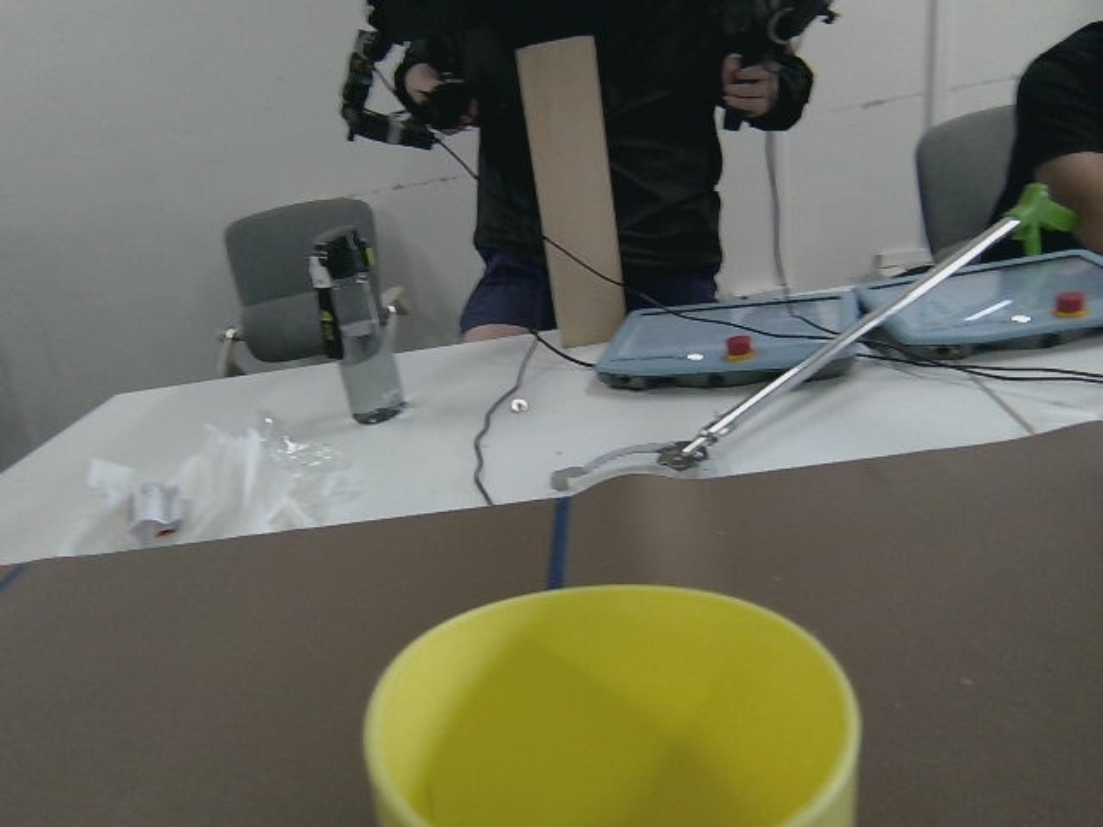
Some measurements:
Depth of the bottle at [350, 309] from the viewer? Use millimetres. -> around 835 millimetres
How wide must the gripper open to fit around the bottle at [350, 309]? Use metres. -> around 0.068 metres
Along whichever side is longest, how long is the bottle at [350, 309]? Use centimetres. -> around 20.4 centimetres
